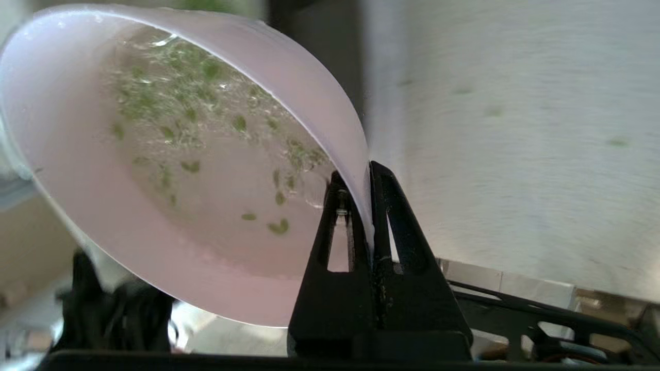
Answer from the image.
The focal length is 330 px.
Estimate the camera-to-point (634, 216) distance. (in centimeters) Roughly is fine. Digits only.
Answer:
30
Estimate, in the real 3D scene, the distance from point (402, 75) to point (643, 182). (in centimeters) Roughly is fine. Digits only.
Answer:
23
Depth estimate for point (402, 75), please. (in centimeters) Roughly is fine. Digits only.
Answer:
32
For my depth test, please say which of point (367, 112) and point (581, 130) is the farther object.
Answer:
point (367, 112)
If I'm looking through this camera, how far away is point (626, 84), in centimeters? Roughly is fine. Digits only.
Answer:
26
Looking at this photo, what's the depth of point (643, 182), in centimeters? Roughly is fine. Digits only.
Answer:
28
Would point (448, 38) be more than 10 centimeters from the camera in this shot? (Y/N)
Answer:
Y.
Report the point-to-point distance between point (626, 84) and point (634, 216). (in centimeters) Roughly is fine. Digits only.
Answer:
12
